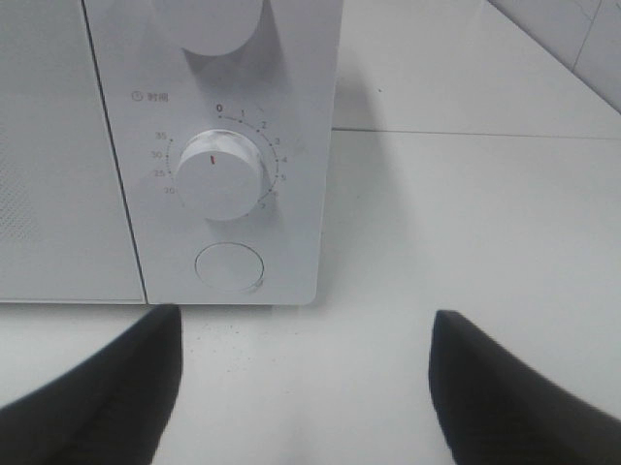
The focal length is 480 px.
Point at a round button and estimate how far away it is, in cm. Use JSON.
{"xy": [229, 266], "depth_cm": 24.5}
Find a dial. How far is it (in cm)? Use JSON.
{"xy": [218, 174], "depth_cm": 19.6}
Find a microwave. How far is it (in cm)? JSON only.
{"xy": [167, 125], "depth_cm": 19.8}
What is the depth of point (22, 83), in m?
0.188
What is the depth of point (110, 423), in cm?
7.6
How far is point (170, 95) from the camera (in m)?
0.191
